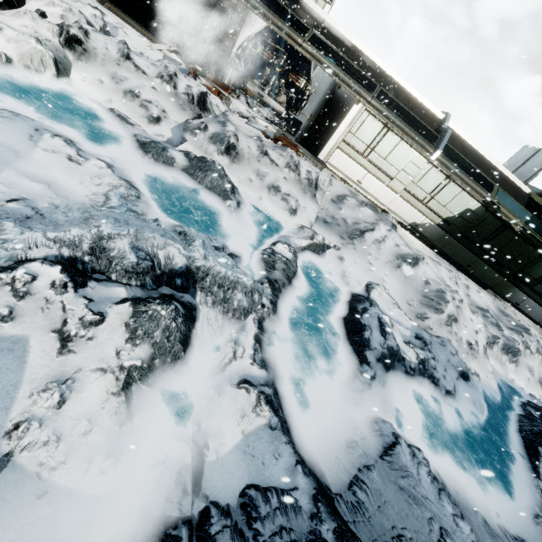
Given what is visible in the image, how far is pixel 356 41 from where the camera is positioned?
12531 millimetres

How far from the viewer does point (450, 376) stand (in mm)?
7578

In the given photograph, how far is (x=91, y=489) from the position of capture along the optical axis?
2.59 m

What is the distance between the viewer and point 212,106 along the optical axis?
9945 millimetres

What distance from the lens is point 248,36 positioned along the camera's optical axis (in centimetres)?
1088

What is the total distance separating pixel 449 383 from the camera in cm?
723

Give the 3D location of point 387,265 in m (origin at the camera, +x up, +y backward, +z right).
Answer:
(0.20, -9.83, 4.22)

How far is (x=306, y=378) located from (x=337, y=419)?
83 centimetres

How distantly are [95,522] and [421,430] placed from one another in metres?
5.98

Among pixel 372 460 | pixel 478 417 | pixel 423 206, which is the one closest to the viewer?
pixel 372 460

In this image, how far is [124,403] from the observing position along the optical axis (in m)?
3.06

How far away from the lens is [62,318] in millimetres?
3029

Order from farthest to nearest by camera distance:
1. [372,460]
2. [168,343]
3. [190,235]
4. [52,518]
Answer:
1. [190,235]
2. [372,460]
3. [168,343]
4. [52,518]

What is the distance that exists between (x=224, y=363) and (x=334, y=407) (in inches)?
87.4

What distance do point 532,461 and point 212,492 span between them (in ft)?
28.6

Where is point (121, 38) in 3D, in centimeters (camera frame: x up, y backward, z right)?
(824, -960, -530)

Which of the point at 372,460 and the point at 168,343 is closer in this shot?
the point at 168,343

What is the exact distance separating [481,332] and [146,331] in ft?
37.3

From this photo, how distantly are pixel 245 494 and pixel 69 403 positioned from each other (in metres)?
2.11

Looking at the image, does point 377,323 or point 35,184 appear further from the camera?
point 377,323

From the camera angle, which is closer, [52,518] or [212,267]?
[52,518]

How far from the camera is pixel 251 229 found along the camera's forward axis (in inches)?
290

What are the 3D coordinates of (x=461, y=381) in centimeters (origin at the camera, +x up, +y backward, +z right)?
(-320, -786, 551)
